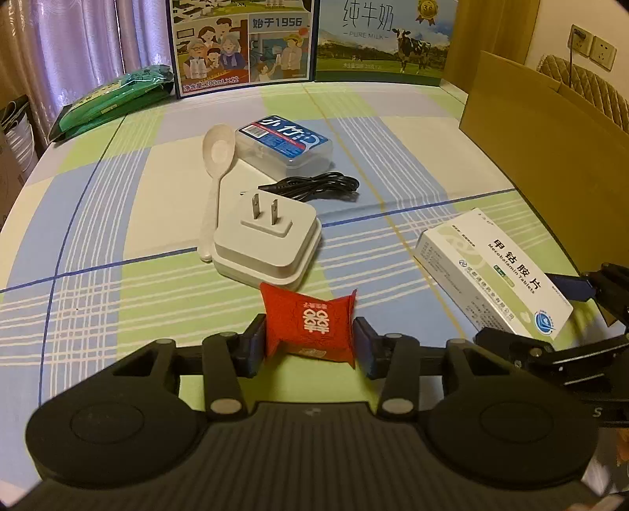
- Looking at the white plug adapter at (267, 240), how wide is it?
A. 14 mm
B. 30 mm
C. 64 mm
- C. 64 mm
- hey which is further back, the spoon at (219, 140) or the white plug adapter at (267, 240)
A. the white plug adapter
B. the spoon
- B. the spoon
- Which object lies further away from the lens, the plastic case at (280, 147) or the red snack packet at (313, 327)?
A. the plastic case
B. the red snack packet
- A. the plastic case
